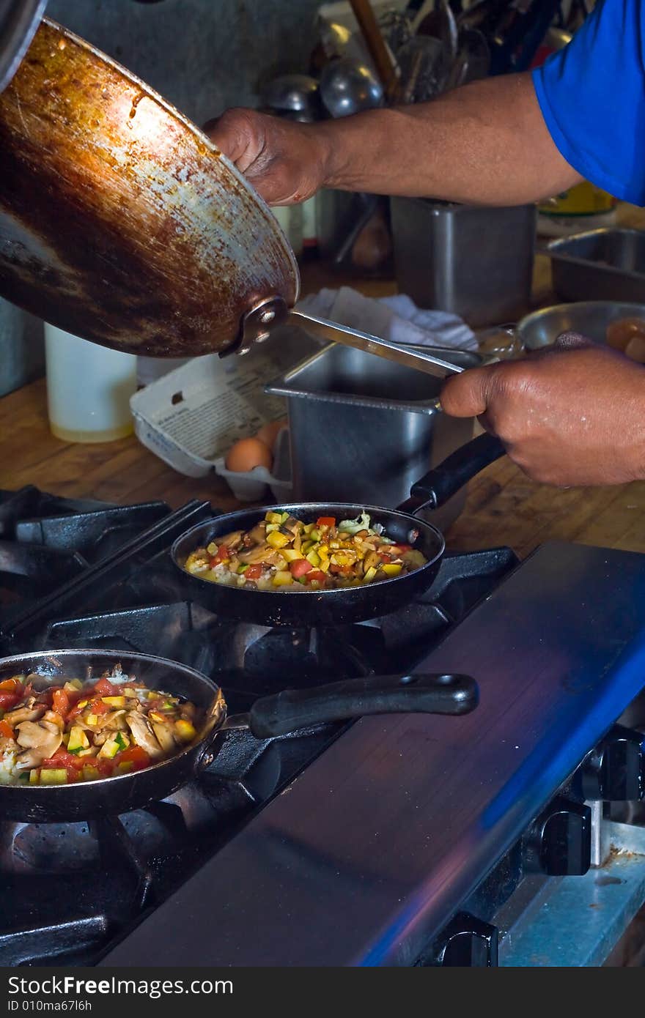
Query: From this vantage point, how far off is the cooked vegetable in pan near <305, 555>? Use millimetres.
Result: 1452
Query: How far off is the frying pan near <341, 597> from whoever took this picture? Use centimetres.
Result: 137.0
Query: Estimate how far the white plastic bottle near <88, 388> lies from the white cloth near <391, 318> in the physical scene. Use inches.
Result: 12.1
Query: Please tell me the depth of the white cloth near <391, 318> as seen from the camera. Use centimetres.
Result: 189.6
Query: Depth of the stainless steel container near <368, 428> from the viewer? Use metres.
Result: 1.649
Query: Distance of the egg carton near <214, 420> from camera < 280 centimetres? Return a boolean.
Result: true
